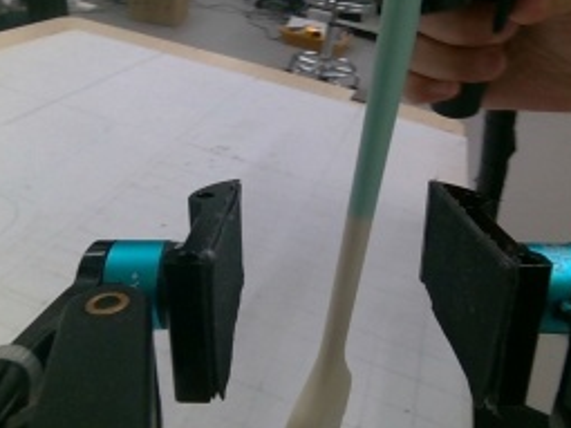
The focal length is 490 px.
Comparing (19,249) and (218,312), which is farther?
(19,249)

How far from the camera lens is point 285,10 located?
12.075 feet

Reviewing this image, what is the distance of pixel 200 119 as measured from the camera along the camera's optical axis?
0.455m

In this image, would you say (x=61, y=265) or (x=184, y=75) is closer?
(x=61, y=265)

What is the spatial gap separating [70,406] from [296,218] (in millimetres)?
299

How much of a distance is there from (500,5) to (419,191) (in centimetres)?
25.8

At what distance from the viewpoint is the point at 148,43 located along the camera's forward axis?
0.653m

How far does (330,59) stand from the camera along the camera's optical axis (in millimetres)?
2403

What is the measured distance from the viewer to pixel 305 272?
0.302 m

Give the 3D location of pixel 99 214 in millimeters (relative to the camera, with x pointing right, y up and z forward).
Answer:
(-120, 0, 315)

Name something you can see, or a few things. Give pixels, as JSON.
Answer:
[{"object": "spatula shaft", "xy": [372, 173]}]

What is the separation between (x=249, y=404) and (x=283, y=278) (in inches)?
3.41

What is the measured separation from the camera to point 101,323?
64 millimetres

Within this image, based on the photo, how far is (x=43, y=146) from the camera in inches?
14.61

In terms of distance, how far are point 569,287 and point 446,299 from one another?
2.3 cm

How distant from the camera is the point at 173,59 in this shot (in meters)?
0.575

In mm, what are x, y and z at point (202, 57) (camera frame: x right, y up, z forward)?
(-111, 210, 643)

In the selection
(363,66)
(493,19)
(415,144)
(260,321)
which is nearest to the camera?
(493,19)
